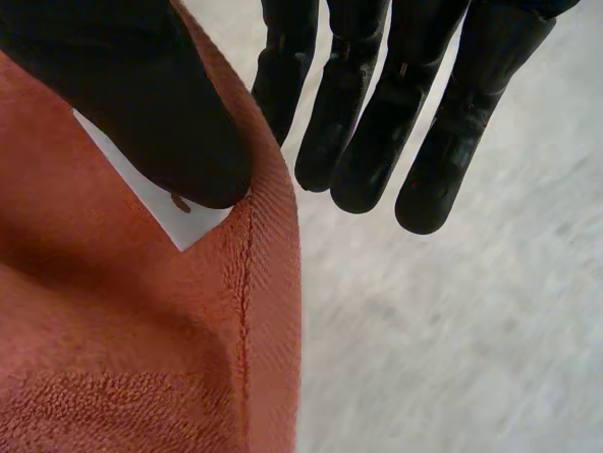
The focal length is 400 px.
Checking the point at column 433, row 406 against the point at column 547, row 148, the farther from the camera turns out to be the point at column 547, row 148.
The range from the camera to the point at column 563, row 237 is 57.0 cm.
The depth of the point at column 539, row 154 is 60.6 cm.
From the viewpoint of this photo, the point at column 577, row 196 is 58.1 cm away.
The distance from the camera to the point at column 493, row 380 is 52.9 cm.
The point at column 577, row 221 lies at roughly 57.2 cm from the camera.
